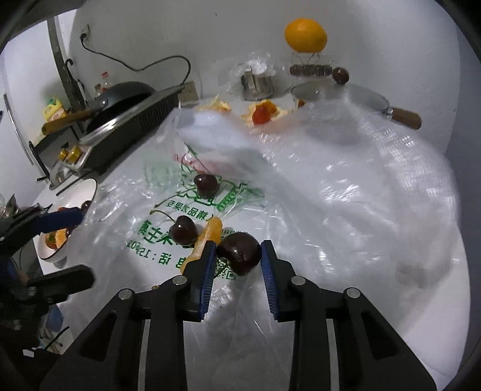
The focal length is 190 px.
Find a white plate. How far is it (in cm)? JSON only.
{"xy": [82, 192], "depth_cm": 28.3}
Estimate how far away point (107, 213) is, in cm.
20.6
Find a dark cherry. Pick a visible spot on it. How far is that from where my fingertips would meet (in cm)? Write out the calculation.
Where the fingertips would meet: at (239, 248), depth: about 12.9 cm
Dark cherry: at (239, 247), depth: about 11.0 cm
Forward = object depth - fingertip depth = 11.0 - 12.9 = -1.9 cm
Right of the fingertips: about 0.0 cm
Down from the fingertips: about -0.6 cm
Straight-line distance = sqrt(forward^2 + right^2 + down^2) = sqrt((-1.9)^2 + 0.0^2 + (-0.6)^2) = 2.0 cm
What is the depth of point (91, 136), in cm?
34.7
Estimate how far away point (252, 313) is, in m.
0.119
